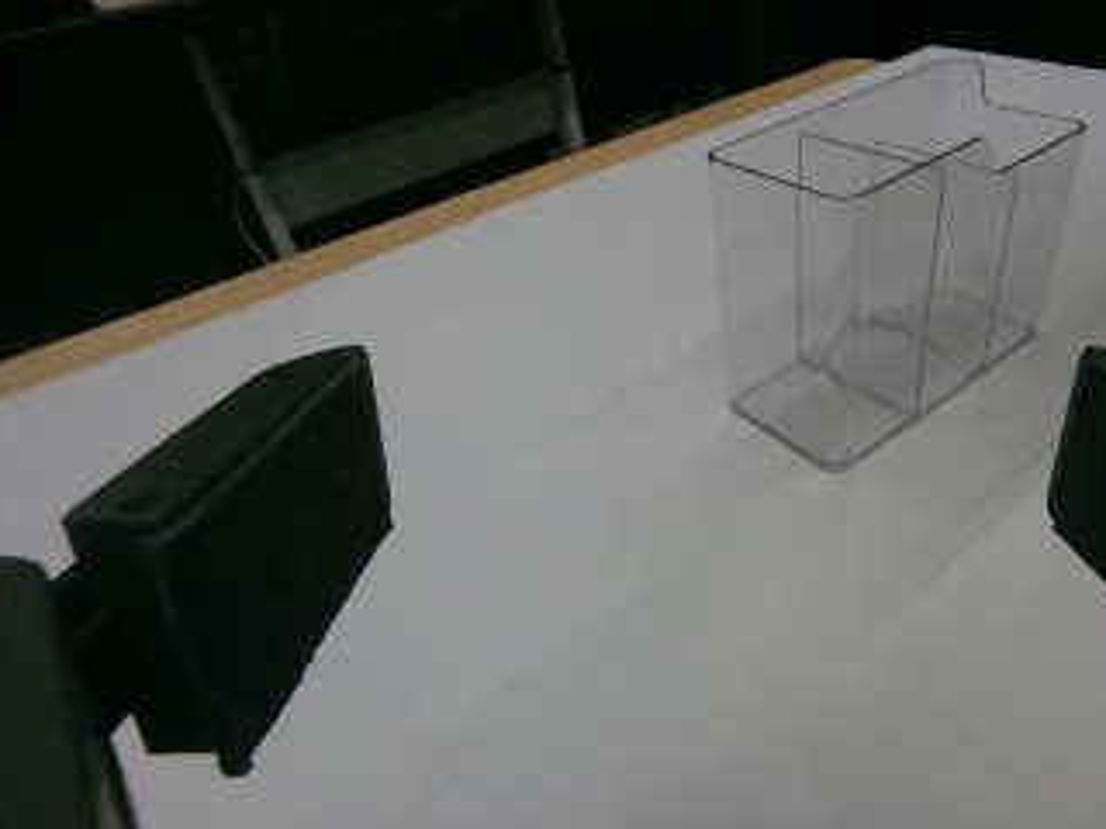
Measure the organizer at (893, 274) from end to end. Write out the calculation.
Actual span ≈ 13.5 cm
Edges: (723, 331), (1070, 192)
Apparent span = √((1070 - 723)² + (331 - 192)²) = 374 px
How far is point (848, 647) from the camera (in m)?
0.211
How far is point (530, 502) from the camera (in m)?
0.273
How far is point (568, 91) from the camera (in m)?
1.870
